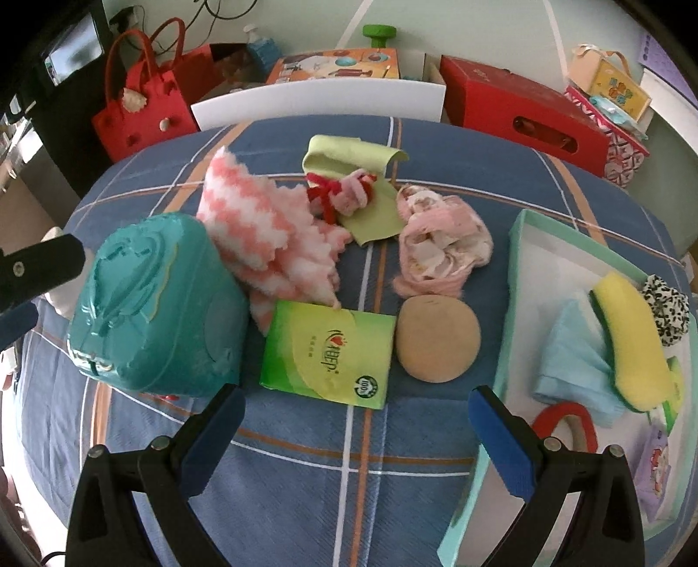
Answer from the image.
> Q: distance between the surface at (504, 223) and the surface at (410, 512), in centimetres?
21.6 cm or so.
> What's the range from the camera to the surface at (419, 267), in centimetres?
Looks like 14.7 cm.
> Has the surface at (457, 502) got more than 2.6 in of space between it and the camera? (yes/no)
yes
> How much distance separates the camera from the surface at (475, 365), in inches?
Somewhere near 5.6 in.
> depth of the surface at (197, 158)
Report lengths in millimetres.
It's 253 mm away.
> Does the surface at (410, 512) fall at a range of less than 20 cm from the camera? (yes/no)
yes
